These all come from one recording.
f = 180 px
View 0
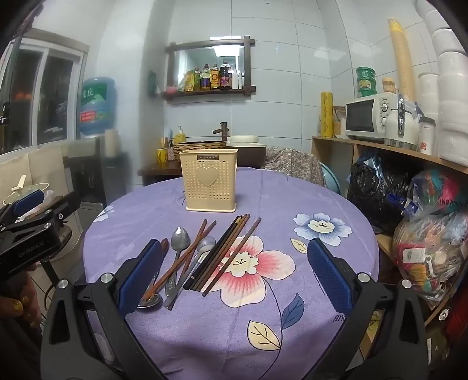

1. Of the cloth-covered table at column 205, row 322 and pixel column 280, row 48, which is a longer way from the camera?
pixel column 280, row 48
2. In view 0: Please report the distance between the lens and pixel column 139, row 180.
1.132 m
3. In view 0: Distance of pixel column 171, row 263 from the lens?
0.267 m
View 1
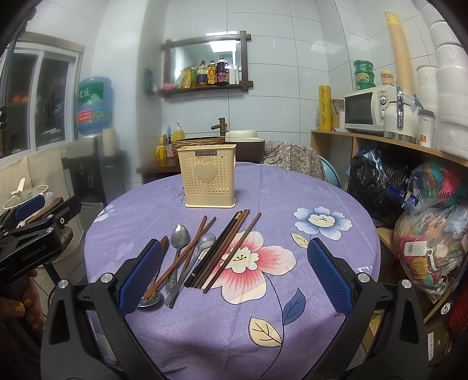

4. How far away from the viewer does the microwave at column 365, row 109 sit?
0.725 m
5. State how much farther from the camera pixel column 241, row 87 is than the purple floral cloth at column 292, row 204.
0.787 m
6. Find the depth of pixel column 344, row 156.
1.159 m
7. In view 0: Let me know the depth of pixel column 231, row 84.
1.214 m
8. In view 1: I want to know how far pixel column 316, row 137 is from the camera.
1.369 m
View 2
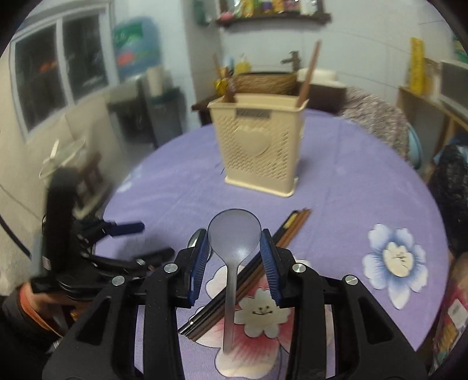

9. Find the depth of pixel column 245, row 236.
0.127 m
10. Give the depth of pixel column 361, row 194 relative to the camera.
0.278 m
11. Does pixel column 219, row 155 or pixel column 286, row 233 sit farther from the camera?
pixel column 219, row 155
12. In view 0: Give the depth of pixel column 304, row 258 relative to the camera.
0.276 m
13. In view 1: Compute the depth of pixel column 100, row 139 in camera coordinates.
0.820 m
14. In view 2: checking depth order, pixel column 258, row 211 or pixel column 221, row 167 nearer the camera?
pixel column 258, row 211
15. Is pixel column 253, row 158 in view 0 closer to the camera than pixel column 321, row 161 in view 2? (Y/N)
N
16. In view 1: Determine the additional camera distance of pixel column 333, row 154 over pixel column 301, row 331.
1.192 m
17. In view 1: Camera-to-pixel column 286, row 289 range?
0.208 m
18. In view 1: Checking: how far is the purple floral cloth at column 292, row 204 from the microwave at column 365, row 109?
0.789 m
